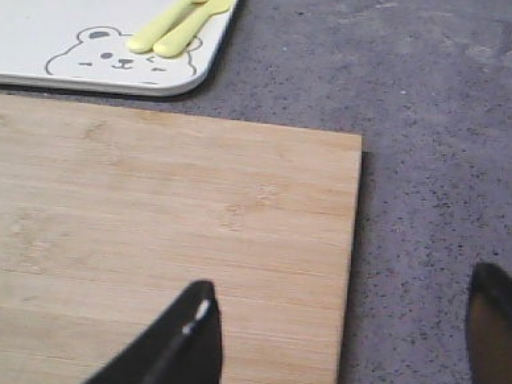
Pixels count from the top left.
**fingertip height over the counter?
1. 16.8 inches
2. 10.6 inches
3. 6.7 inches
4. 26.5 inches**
3. 6.7 inches

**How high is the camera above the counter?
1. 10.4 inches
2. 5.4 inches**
1. 10.4 inches

